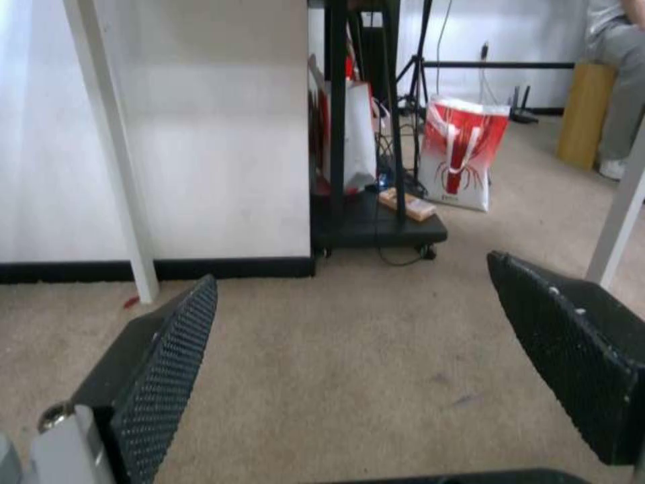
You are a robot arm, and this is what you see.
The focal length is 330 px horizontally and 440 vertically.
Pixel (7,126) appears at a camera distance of 30 inches.
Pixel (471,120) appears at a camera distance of 48 inches.
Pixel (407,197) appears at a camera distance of 43 inches.
